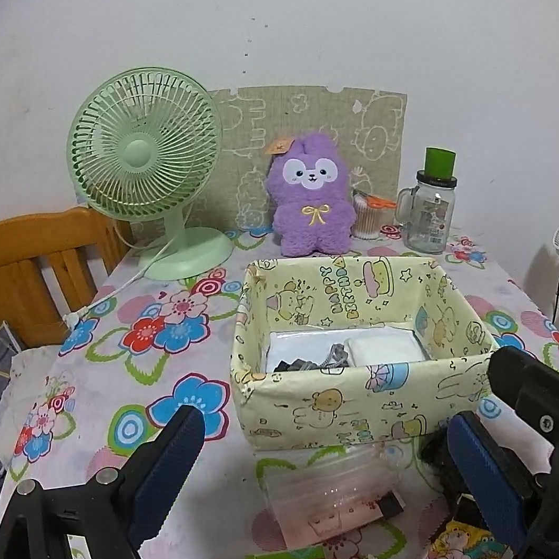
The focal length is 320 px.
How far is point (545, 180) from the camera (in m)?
0.620
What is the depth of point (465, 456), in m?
0.092
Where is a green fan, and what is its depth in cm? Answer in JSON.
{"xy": [143, 150], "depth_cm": 30.3}
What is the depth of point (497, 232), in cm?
70.0
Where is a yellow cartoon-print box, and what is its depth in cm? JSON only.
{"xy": [310, 408], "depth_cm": 21.0}
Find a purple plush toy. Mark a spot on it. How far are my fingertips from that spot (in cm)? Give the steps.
Where the fingertips would meet: pixel (323, 404), depth: about 13.1 cm
Purple plush toy: pixel (307, 183), depth: about 48.8 cm
Forward = object depth - fingertip depth = 48.8 - 13.1 = 35.7 cm
Right of the fingertips: about -2.7 cm
Down from the fingertips: about -25.4 cm
Straight-line distance = sqrt(forward^2 + right^2 + down^2) = sqrt(35.7^2 + (-2.7)^2 + (-25.4)^2) = 43.9 cm
